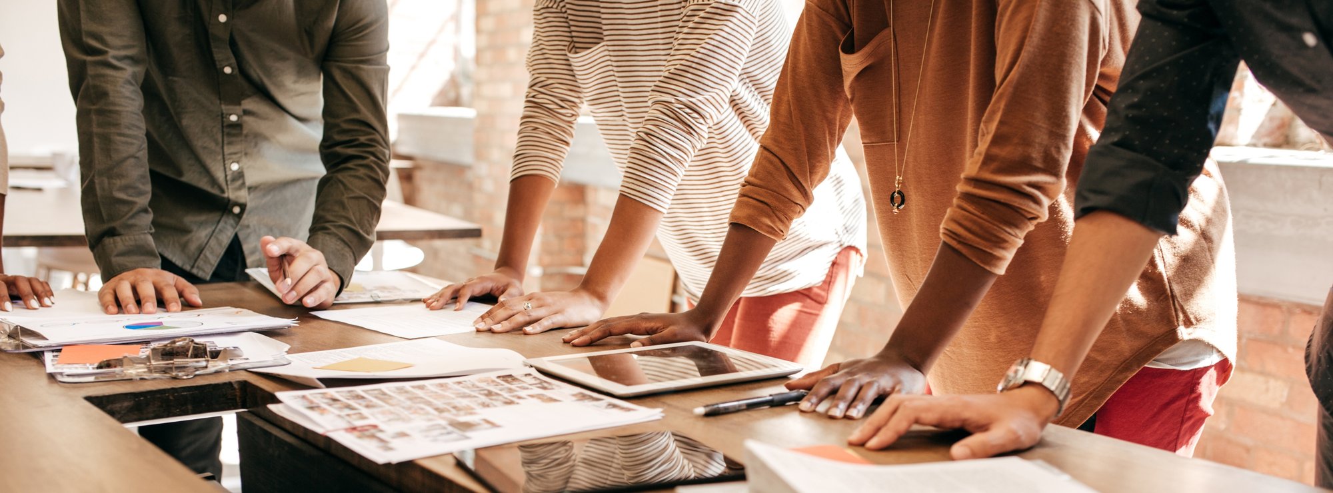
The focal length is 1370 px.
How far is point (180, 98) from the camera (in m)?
1.910
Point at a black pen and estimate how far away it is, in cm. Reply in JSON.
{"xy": [750, 404], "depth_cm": 116.8}
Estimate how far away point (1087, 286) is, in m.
1.102
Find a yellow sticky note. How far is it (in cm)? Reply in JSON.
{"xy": [365, 365], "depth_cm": 128.7}
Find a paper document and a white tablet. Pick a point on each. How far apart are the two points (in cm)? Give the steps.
Paper document: pixel (453, 414), depth ≈ 110.4 cm
White tablet: pixel (662, 366), depth ≈ 129.1 cm
Gap across the image ≈ 17.0 cm
Depth gap = 129.1 - 110.4 = 18.7 cm
Total distance = √(gap across the image² + depth gap²) = √(17.0² + 18.7²) = 25.3 cm
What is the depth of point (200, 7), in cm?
187.3
